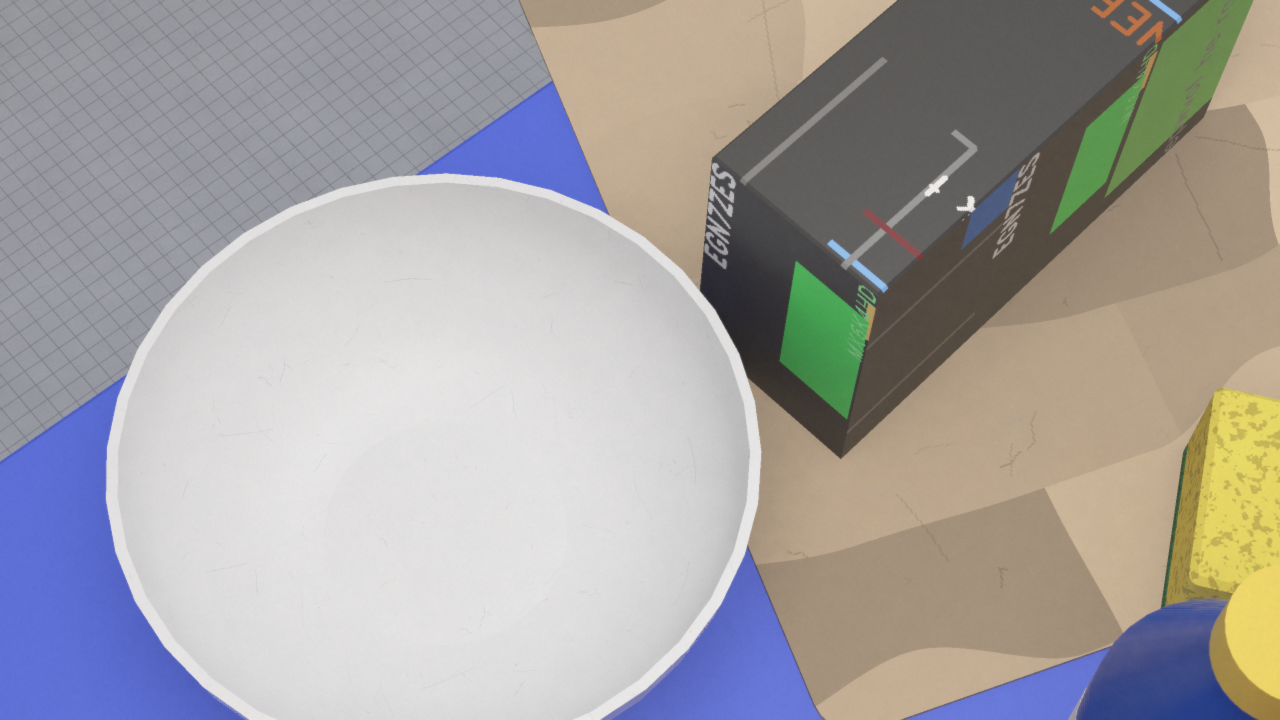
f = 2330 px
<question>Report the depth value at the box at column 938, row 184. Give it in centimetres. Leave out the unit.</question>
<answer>61.3</answer>
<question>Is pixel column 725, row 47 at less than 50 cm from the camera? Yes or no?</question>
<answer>No</answer>
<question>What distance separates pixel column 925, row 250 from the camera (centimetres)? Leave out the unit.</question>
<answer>60.4</answer>
